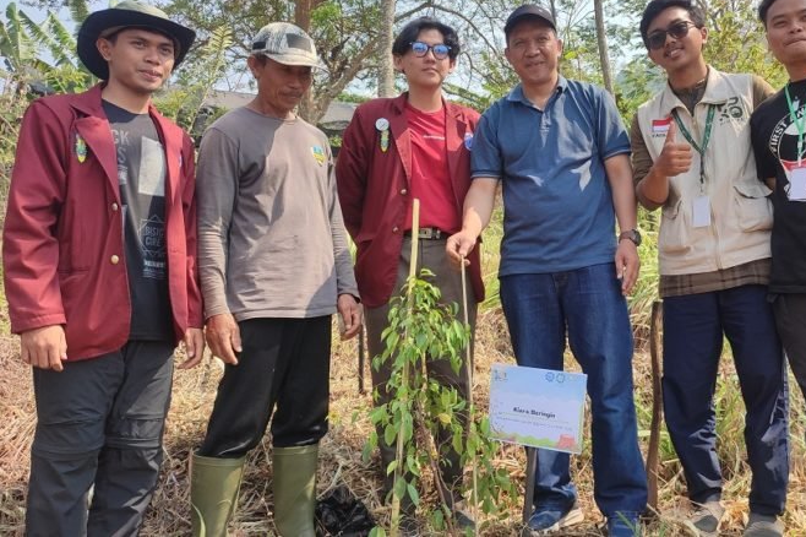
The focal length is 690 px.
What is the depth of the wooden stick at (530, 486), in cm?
269.1
